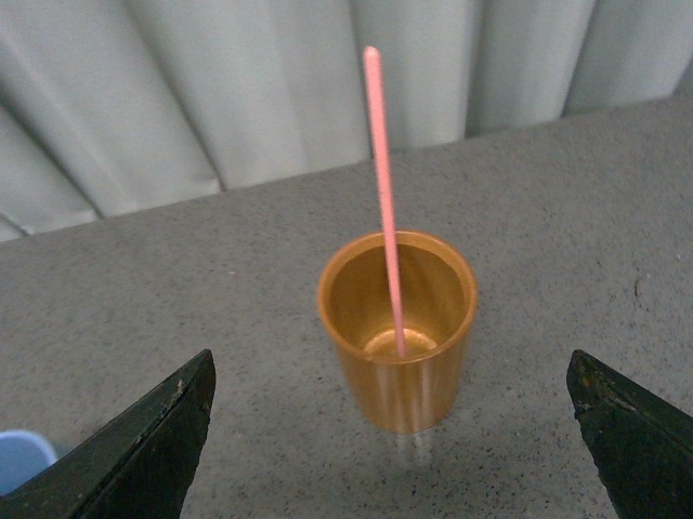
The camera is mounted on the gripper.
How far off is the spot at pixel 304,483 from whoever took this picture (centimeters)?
The spot at pixel 304,483 is at a depth of 29.2cm.
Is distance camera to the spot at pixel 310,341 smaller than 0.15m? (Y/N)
N.
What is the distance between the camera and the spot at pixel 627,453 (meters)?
Measured from the camera, the spot at pixel 627,453 is 0.081m away.
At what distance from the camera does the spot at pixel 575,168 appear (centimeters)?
The spot at pixel 575,168 appears at a camera distance of 42.9cm.
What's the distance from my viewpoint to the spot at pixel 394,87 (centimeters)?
Seen from the camera, the spot at pixel 394,87 lies at a depth of 44.5cm.
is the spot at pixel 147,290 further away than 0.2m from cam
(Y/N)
Y.
